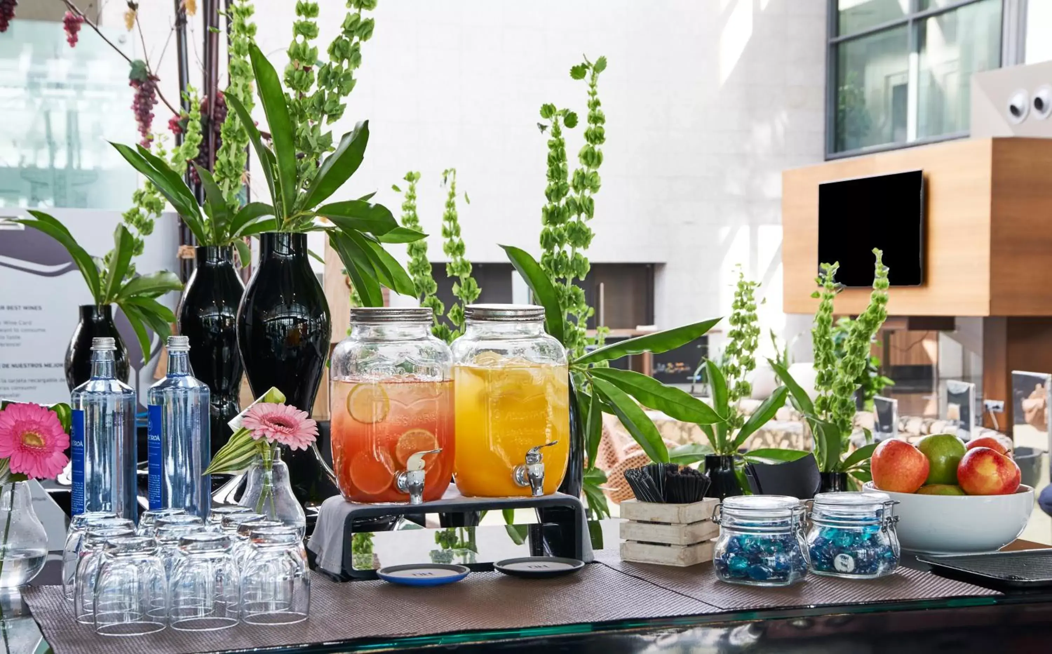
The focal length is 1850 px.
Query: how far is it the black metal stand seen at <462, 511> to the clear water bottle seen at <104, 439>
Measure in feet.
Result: Around 1.6 feet.
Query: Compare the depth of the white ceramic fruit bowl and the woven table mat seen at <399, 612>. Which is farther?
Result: The white ceramic fruit bowl.
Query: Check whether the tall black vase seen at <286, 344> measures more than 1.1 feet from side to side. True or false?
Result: False
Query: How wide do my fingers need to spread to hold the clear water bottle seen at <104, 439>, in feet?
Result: About 0.3 feet.
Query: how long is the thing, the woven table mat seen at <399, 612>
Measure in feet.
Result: I'd guess 2.7 feet.
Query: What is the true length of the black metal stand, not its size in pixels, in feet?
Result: 1.2 feet.
